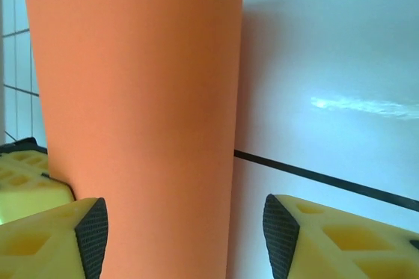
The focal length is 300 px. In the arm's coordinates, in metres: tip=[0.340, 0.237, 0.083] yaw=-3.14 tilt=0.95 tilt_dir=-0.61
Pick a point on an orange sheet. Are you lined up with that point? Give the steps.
Orange sheet: at (138, 130)
Spot straight below the gripper: (300, 174)
Gap right in the image ≈ -0.033 m
Gap up in the image ≈ 0.024 m
Image right, in the arm's axes = (cos(yaw), sin(yaw)) = (cos(-3.14), sin(-3.14)) = (-1.000, -0.002)
Image up, in the arm's axes = (-sin(yaw), cos(yaw)) = (0.002, -1.000)
Move = gap right × image right + gap up × image up = -0.033 × (-1.000, -0.002) + 0.024 × (0.002, -1.000) = (0.033, -0.024) m
Goal = tip + move = (0.340, 0.237) + (0.033, -0.024) = (0.373, 0.213) m
Distance to move = √(0.033² + (-0.024)²) = 0.041 m
Lined up (within 0.02 m)? 0.041 ≥ 0.02, so no
